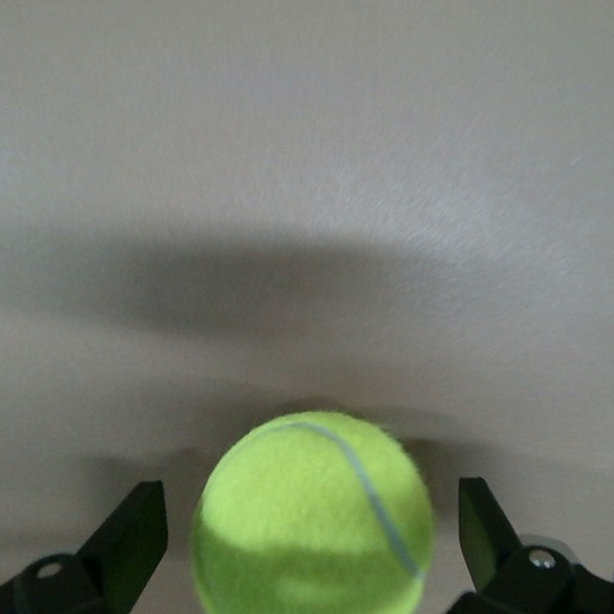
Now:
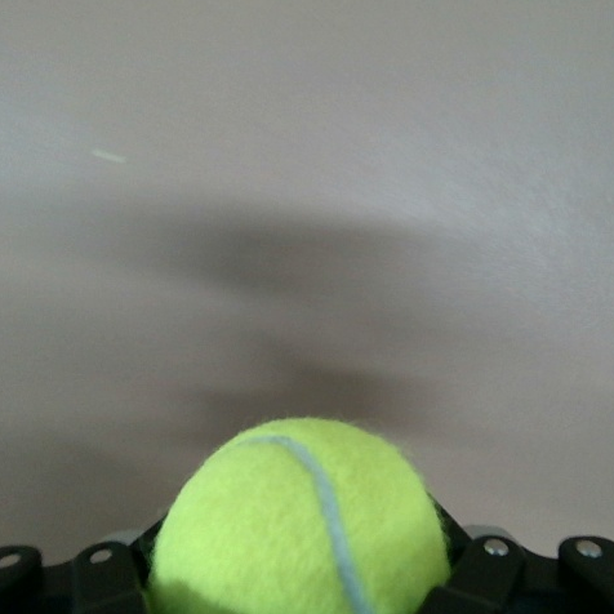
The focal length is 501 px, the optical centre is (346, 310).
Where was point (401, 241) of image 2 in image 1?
[247, 235]
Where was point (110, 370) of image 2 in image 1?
out of view
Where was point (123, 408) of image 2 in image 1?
out of view
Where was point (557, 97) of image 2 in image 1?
[465, 21]
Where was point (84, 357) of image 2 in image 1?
out of view
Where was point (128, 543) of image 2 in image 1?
on the gripper
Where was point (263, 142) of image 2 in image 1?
[32, 87]
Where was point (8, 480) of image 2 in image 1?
out of view
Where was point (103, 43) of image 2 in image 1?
out of view
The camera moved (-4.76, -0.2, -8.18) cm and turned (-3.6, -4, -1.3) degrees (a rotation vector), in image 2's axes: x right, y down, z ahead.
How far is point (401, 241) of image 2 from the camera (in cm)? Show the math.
Match in image 1: (247, 235)
Lens distortion: small
Corrected for the turn = (247, 235) rotated by (3.6, 4, 1.3) degrees = (284, 202)
Shift in x = 284 - 401 = -117 px
Pixels from centre = 284 - 346 = -62 px
Depth = (focal length * move right - pixels from centre * move ahead) / shift = (501 * (-4.76) - (-62) * (-8.18)) / (-117) = (-2384.76 - 507.16) / (-117) = -2891.92 / (-117) = 24.7 cm
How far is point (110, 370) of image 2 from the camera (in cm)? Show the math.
Match in image 1: out of view, so can't triangulate
Depth ~ 26.6 cm
